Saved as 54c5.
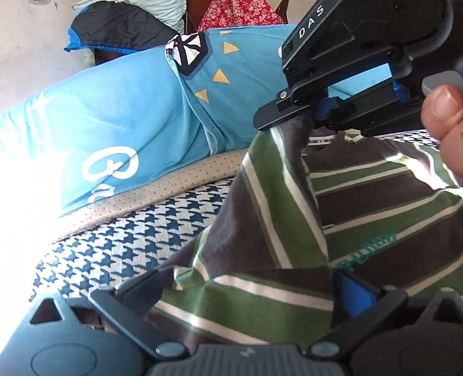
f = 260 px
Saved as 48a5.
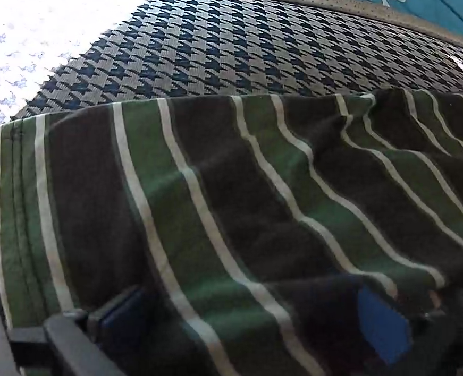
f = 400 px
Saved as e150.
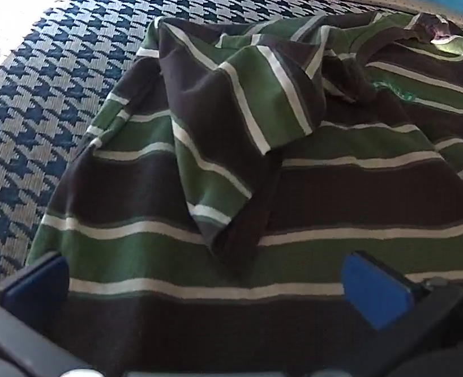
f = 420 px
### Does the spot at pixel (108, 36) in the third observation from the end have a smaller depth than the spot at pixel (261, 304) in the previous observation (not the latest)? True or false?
False.

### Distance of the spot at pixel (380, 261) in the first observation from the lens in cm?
17.9 centimetres.

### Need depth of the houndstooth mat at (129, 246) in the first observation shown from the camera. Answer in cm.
24.2 centimetres.

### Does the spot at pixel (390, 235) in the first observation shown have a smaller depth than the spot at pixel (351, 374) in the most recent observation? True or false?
False.

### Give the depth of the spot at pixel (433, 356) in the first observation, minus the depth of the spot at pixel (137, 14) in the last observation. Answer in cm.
-29.8 centimetres.

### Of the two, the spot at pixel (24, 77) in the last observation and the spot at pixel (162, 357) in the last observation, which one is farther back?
The spot at pixel (24, 77) in the last observation.

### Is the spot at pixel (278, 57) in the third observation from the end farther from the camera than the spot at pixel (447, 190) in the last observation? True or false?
True.

